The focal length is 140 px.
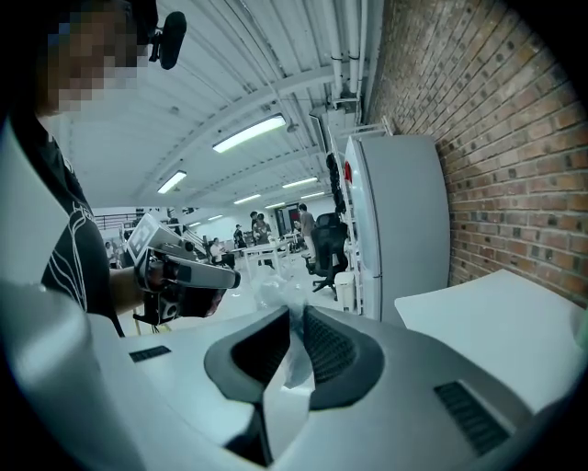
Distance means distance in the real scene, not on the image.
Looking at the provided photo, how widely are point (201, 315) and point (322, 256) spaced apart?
169.9 centimetres

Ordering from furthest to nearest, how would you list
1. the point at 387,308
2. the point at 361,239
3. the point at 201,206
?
the point at 201,206 > the point at 361,239 > the point at 387,308

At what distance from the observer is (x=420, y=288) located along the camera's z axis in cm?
69.1

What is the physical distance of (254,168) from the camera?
344.3 cm

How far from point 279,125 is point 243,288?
118.49 inches

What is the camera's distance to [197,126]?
1626 millimetres

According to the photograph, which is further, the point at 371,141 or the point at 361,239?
the point at 361,239

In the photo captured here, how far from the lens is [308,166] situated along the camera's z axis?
11.841ft

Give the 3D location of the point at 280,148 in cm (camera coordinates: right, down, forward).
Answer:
(-35.6, -206.1, 289.9)

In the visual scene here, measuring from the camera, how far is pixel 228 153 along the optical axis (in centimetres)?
255.6

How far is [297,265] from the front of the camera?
359.9 cm

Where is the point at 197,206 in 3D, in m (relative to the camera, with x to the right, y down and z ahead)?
(-3.137, -0.976, 3.846)

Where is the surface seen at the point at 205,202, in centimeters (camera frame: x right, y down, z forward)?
(-289.9, -109.2, 390.7)

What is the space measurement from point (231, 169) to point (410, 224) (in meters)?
3.923

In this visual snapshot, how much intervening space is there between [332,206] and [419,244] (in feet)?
10.779

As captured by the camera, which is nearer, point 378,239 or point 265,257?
point 378,239

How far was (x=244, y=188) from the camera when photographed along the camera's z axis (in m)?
3.803

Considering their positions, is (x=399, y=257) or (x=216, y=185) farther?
(x=216, y=185)

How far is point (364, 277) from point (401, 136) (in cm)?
109.3

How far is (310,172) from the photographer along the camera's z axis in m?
3.694

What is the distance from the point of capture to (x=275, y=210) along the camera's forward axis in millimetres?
3984

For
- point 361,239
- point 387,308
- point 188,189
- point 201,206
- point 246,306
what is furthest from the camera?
point 201,206

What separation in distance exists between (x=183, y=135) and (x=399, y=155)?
9.997ft
